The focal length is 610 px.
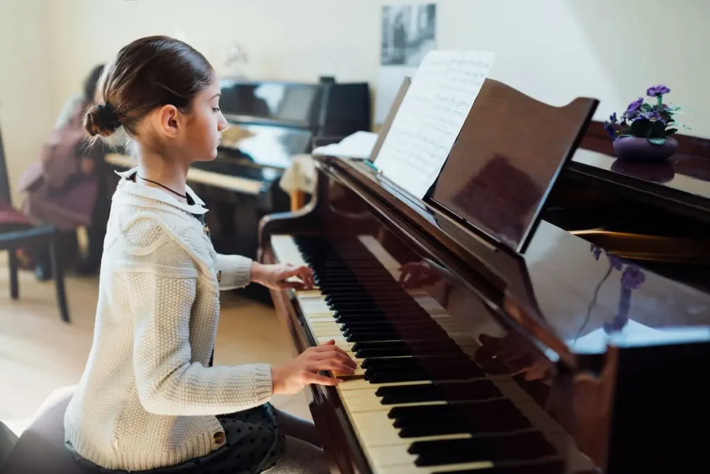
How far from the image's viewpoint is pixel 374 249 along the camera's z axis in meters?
1.46

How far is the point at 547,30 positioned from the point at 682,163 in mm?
984

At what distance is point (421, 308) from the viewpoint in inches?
44.4

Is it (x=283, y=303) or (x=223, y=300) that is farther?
(x=223, y=300)

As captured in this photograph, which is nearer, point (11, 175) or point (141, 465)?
point (141, 465)

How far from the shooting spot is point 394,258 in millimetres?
1308

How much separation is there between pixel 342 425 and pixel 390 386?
0.36 feet

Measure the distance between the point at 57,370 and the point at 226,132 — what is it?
5.17 feet

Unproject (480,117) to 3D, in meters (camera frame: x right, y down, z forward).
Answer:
(0.25, -0.23, 1.20)

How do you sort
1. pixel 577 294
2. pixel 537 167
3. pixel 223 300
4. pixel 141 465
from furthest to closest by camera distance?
pixel 223 300 → pixel 141 465 → pixel 537 167 → pixel 577 294

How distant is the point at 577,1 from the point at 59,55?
3406mm

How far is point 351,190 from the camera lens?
1.61 m

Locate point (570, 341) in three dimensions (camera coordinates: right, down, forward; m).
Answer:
(0.24, 0.12, 0.68)

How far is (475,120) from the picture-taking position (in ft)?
3.97

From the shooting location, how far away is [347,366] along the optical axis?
112 centimetres

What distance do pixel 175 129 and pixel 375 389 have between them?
634 millimetres

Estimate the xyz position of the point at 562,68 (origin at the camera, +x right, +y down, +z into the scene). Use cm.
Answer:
(77, -62, 226)

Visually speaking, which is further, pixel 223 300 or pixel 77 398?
pixel 223 300

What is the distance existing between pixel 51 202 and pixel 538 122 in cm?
352

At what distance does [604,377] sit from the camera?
0.63 metres

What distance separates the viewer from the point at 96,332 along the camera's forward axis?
1.24 metres

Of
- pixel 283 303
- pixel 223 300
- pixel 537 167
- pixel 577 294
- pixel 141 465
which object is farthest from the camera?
pixel 223 300

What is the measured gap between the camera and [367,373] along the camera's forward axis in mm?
1145
